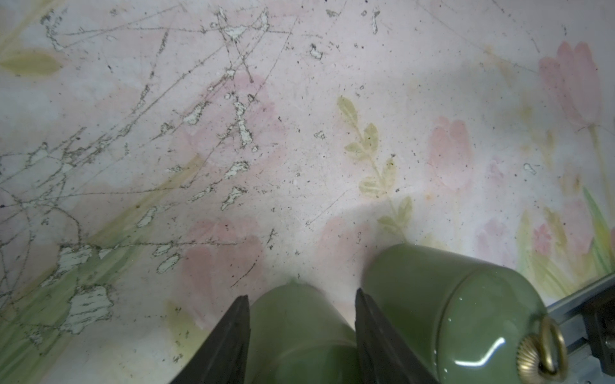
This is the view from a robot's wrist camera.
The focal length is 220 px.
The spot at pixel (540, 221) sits 23 cm from the camera.
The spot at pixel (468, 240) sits 20 cm from the camera.
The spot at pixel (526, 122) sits 23 cm from the camera.
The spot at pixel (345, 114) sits 18 cm from the camera.
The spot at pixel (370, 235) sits 18 cm from the camera.
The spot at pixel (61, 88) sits 13 cm from the camera.
